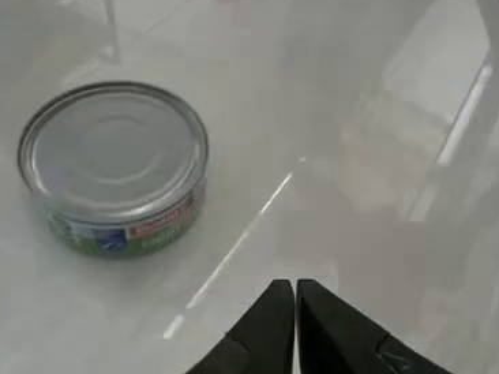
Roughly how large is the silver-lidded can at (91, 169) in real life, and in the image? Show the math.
Physical size ≈ 7.8 cm
Endpoints: (19, 169), (205, 169)
Size in the image = 205 - 19 = 186 px
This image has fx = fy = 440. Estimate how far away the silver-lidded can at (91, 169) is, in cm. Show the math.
Depth = focal length * physical size / size in the image = 440 * 7.8 / 186 = 18.5 cm
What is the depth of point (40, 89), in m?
0.259
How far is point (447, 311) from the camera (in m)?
0.215
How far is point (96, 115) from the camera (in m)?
0.205
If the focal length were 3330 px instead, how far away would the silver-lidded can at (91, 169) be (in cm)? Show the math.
Depth = focal length * physical size / size in the image = 3330 * 7.8 / 186 = 139.6 cm
